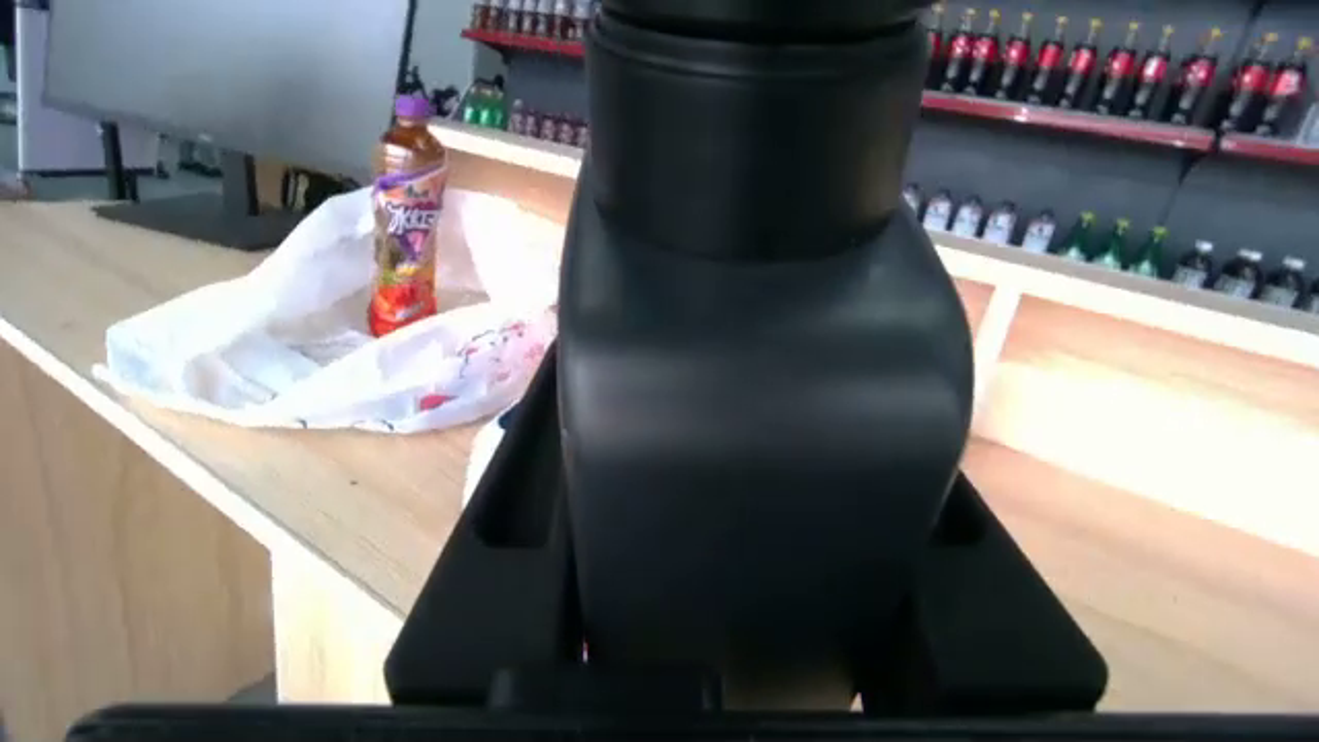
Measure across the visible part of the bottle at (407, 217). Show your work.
Real span ≈ 4.9 cm
Endpoints: (376, 216), (438, 219)
Span in pixels = √((438 − 376)² + (219 − 216)²) = 62 px
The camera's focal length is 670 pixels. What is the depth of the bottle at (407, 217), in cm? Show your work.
Depth = focal length × real span / span in pixels = 670 × 4.9 / 62 = 53.0 cm
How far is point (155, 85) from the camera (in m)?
0.866
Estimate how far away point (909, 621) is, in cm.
7.1
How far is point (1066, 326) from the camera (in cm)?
51.9
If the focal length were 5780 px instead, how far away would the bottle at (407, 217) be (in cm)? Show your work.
Depth = focal length × real span / span in pixels = 5780 × 4.9 / 62 = 456.8 cm
